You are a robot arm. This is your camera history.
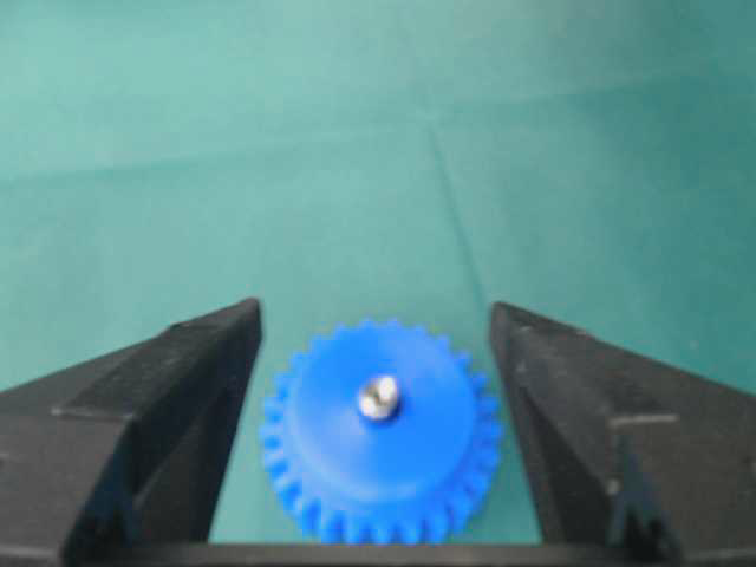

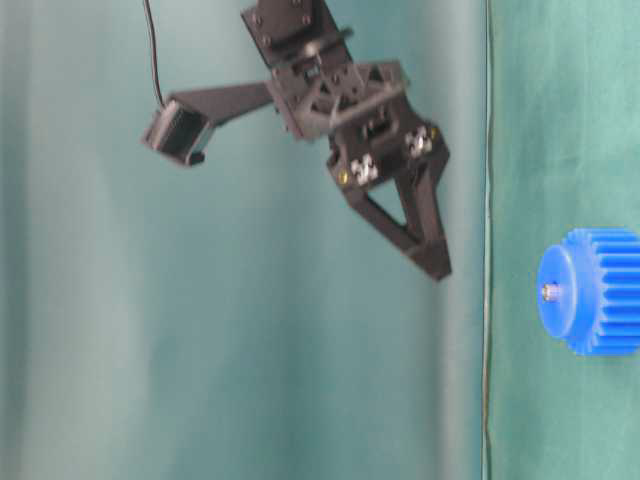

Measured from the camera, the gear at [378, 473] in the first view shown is 23 cm away.
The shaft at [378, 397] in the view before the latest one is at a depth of 24 cm.
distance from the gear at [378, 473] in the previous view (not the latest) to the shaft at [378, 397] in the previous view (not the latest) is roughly 2 cm
